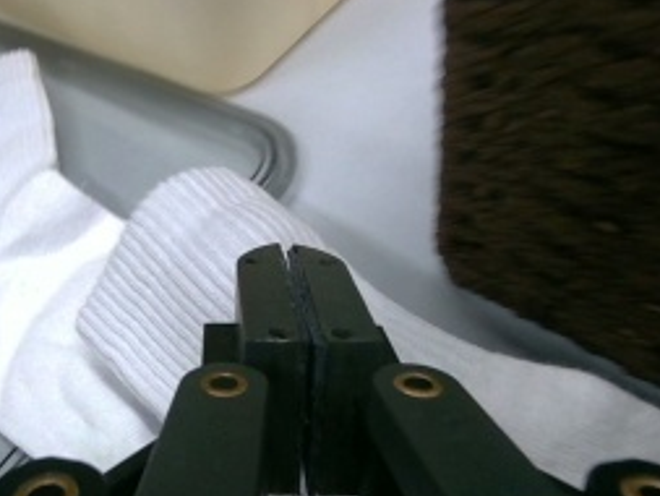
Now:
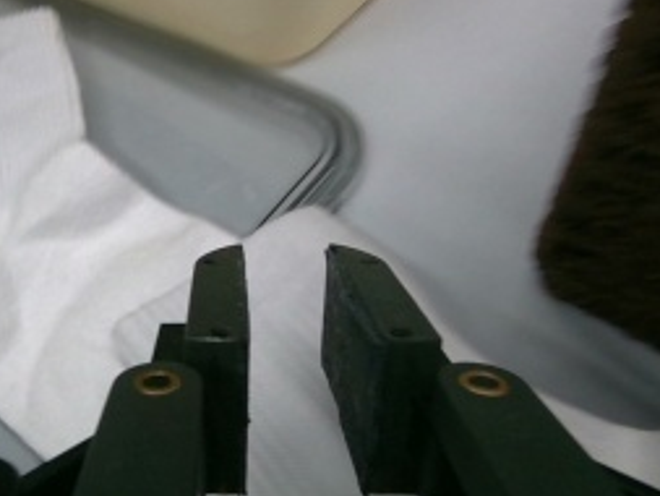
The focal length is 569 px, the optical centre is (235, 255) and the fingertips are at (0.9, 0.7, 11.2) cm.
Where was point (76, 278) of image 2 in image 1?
[46, 288]
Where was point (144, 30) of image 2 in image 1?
[109, 65]
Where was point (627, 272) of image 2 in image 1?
[503, 259]
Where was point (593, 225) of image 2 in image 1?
[471, 219]
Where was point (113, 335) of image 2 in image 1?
[75, 335]
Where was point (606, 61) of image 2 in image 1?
[442, 84]
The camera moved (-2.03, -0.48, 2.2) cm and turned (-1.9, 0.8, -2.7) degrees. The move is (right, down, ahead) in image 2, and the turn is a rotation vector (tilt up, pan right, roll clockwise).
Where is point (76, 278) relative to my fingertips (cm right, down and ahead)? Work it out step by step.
Match in image 1: (46, 288)
Lens distortion: small
With the camera's turn undone = (46, 288) rotated by (1.9, -0.8, 2.7) degrees = (36, 260)
Shift in x = 36 - 76 = -40 px
Pixels from centre = 36 - 235 = -199 px
Depth = (focal length · move right - pixels from centre · move ahead) / shift = (569 · (-2.03) - (-199) · 2.2) / (-40) = (-1155.07 - (-437.8)) / (-40) = -717.27 / (-40) = 17.9 cm
Right of the camera = (x - centre x) · depth / focal length = (76 - 235) · 17.9 / 569 = -5.0 cm
Down from the camera = (y - centre y) · depth / focal length = (278 - 255) · 17.9 / 569 = 0.7 cm
Offset = (right, down, depth) - fingertips = (-5.0, 0.7, 17.9) - (0.9, 0.7, 11.2) = (-5.9, 0.0, 6.7) cm
Would the fingertips close on that exact spot? no
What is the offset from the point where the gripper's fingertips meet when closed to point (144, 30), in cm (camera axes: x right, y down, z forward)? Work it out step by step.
Match in image 1: (109, 65)
Lens distortion: small
With the camera's turn undone = (109, 65) rotated by (1.9, -0.8, 2.7) degrees = (109, 37)
Shift in x = 109 - 144 = -35 px
Pixels from centre = 109 - 235 = -126 px
Depth = (focal length · move right - pixels from centre · move ahead) / shift = (569 · (-2.03) - (-126) · 2.2) / (-35) = (-1155.07 - (-277.2)) / (-35) = -877.87 / (-35) = 25.1 cm
Right of the camera = (x - centre x) · depth / focal length = (144 - 235) · 25.1 / 569 = -4.0 cm
Down from the camera = (y - centre y) · depth / focal length = (30 - 255) · 25.1 / 569 = -9.9 cm
Offset = (right, down, depth) - fingertips = (-4.0, -9.9, 25.1) - (0.9, 0.7, 11.2) = (-4.9, -10.6, 13.9) cm
Would the fingertips close on that exact spot? no
